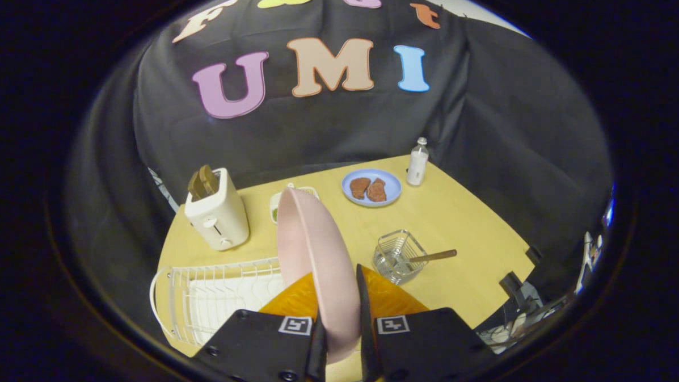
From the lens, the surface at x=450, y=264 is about 37.7 cm away.
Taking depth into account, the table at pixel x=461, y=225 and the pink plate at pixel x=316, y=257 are 55.9 cm apart.
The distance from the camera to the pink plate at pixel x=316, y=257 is 8.8 cm.
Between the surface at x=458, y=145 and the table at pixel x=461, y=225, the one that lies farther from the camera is the surface at x=458, y=145.
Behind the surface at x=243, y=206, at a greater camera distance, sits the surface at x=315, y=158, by 31.2 cm.
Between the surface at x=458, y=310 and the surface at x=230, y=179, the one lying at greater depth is the surface at x=230, y=179.
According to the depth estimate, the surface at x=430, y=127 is 90.7 cm from the camera.
